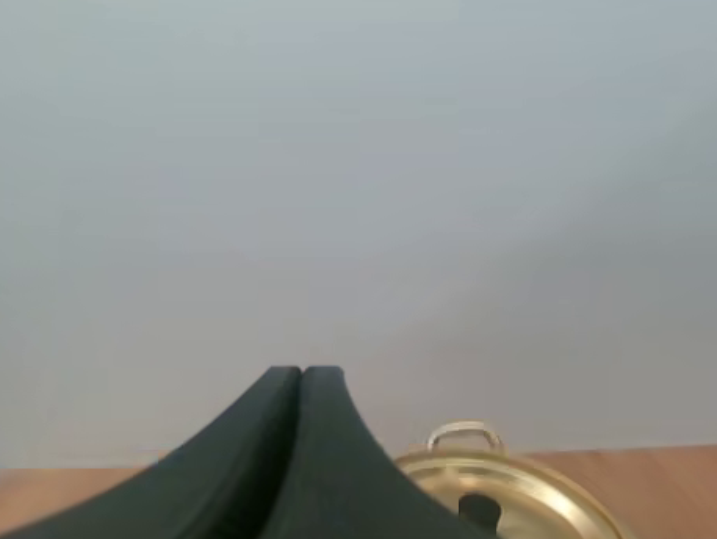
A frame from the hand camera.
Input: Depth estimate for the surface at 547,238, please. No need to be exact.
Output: about 49 cm
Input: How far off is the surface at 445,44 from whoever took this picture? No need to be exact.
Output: about 44 cm
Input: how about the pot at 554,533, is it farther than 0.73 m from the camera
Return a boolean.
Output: false
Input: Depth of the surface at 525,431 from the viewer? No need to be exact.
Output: about 54 cm
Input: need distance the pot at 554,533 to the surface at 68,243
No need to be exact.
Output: about 41 cm
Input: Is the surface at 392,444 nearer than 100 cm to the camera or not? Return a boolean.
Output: true
